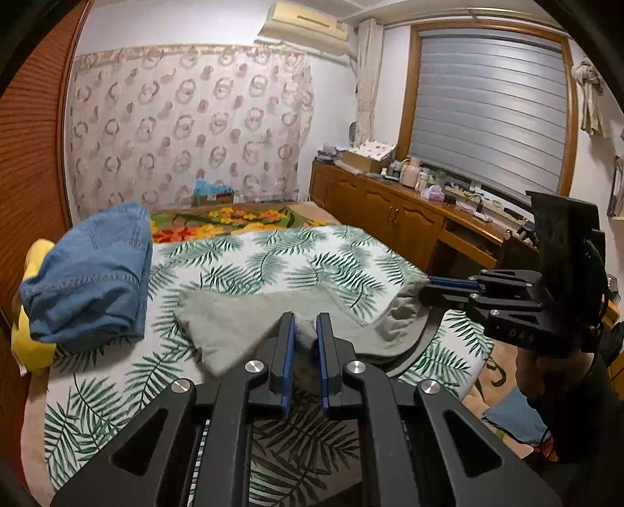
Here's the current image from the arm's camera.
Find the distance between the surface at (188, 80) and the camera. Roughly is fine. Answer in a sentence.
It's roughly 134 centimetres from the lens.
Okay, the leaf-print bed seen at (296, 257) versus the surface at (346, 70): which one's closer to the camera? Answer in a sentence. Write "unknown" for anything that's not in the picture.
Pretty sure it's the leaf-print bed seen at (296, 257).
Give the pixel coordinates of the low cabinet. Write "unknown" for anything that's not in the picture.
(394, 222)
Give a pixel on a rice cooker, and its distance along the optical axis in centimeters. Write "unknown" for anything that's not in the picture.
unknown
